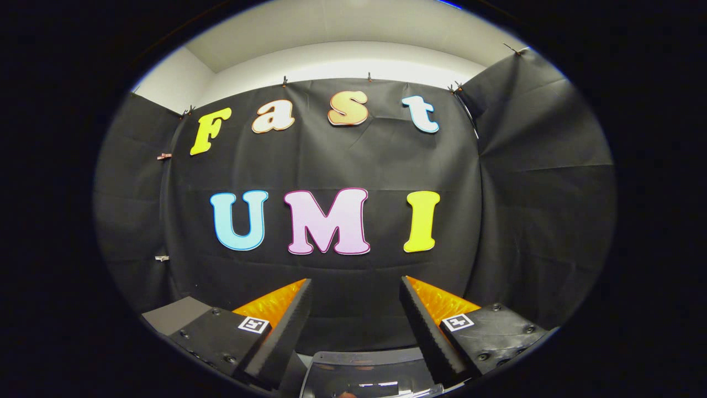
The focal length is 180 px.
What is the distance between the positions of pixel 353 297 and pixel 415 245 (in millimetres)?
382

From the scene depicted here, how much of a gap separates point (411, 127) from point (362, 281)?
851 mm

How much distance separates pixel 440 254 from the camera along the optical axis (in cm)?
75.0

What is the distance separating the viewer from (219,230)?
69.8cm

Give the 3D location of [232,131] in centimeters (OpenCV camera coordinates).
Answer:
(-65.8, -45.5, 71.2)

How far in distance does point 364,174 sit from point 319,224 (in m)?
0.305

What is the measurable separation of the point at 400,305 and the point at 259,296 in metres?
0.692

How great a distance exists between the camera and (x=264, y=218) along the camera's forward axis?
71.9 centimetres

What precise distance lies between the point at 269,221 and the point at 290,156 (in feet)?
1.114

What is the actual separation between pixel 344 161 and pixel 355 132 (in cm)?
17.3

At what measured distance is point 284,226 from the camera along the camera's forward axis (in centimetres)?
72.4

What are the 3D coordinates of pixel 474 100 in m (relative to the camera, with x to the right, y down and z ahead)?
(0.688, -0.711, 0.708)

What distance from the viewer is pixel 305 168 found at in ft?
2.420

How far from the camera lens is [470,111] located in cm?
78.4

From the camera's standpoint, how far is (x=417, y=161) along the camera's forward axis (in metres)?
0.769

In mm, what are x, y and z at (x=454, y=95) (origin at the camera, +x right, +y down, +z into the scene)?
(633, -824, 820)

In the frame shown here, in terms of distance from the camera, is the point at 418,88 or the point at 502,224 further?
the point at 418,88

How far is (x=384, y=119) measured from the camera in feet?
2.527

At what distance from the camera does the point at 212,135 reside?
2.280 ft
